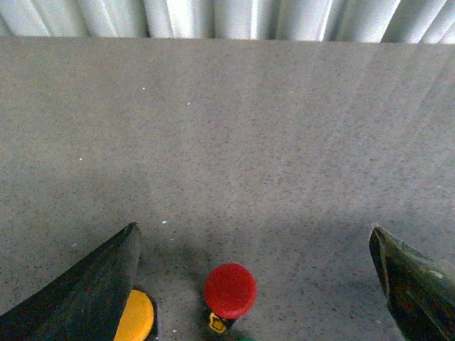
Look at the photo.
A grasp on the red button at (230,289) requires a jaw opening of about 37 mm.
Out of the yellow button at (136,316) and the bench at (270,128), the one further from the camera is the bench.
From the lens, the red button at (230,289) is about 198 mm away.
